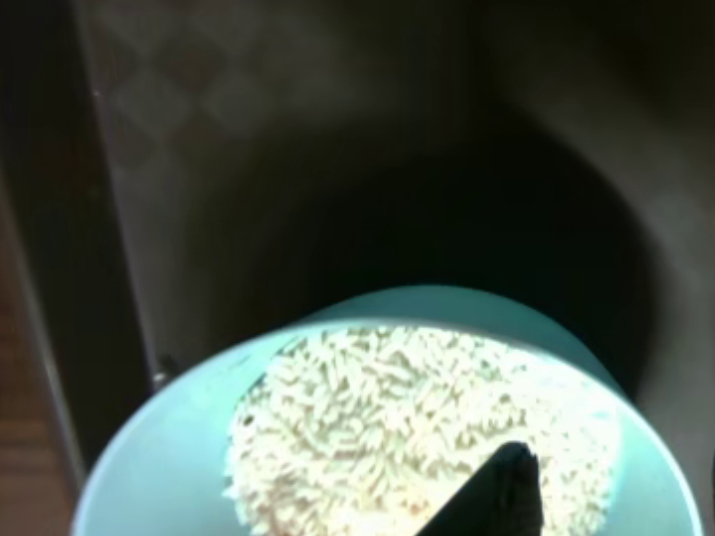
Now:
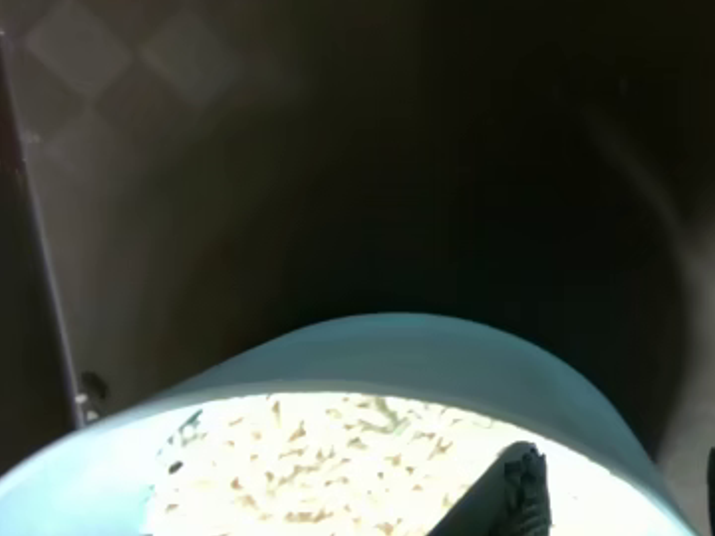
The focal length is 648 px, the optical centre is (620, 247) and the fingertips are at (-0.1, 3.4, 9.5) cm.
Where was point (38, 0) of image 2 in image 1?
[124, 68]
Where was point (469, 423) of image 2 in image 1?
[475, 375]
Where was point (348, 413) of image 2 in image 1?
[379, 370]
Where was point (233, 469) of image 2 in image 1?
[292, 419]
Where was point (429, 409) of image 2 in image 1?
[443, 365]
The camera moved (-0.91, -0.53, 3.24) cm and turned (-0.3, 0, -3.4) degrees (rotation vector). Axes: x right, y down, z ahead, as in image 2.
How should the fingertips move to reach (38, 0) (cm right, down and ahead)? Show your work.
Same point in image 1: (124, 68)
Lens distortion: small
Without the rotation = (124, 68) rotated by (0.3, 0, 3.4) degrees = (135, 35)
Shift in x = 135 − 38 = 97 px
Pixels from centre = 135 − 620 = -485 px
Depth = (focal length × move right − pixels from centre × move ahead) ÷ shift = (648 × (-0.91) − (-485) × 3.24) ÷ 97 = (-589.68 − (-1571.4)) ÷ 97 = 981.72 ÷ 97 = 10.1 cm
Right of the camera = (x − centre x) × depth ÷ focal length = (38 − 620) × 10.1 ÷ 648 = -9.1 cm
Down from the camera = (y − centre y) × depth ÷ focal length = (0 − 247) × 10.1 ÷ 648 = -3.8 cm
Offset = (right, down, depth) − fingertips = (-9.1, -3.8, 10.1) − (-0.1, 3.4, 9.5) = (-9.0, -7.2, 0.6) cm
Between the fingers? no
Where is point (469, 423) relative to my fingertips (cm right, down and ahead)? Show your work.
Same point in image 1: (475, 375)
Lens distortion: small
Without the rotation = (475, 375) rotated by (0.3, 0, 3.4) degrees = (468, 363)
Shift in y = 363 − 423 = -60 px
Pixels from centre = 363 − 247 = 116 px
Depth = (focal length × move down − pixels from centre × move ahead) ÷ shift = (648 × (-0.53) − 116 × 3.24) ÷ (-60) = (-343.44 − 375.84) ÷ (-60) = -719.28 ÷ (-60) = 12.0 cm
Right of the camera = (x − centre x) × depth ÷ focal length = (469 − 620) × 12.0 ÷ 648 = -2.8 cm
Down from the camera = (y − centre y) × depth ÷ focal length = (423 − 247) × 12.0 ÷ 648 = 3.3 cm
Offset = (right, down, depth) − fingertips = (-2.8, 3.3, 12.0) − (-0.1, 3.4, 9.5) = (-2.7, -0.1, 2.5) cm
Between the fingers? no
